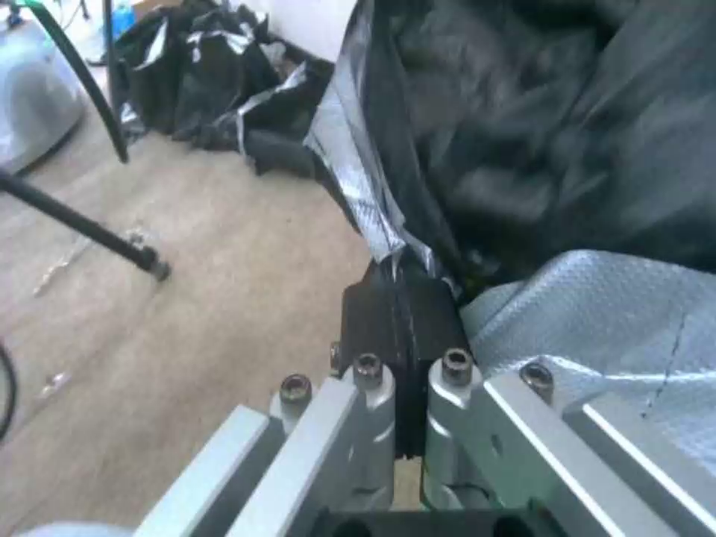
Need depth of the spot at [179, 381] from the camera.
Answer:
603 mm
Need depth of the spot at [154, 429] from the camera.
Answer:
561 mm
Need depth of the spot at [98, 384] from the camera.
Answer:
621 mm
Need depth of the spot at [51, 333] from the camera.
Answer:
700 mm
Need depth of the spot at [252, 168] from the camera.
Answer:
899 mm
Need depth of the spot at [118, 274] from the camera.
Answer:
764 mm
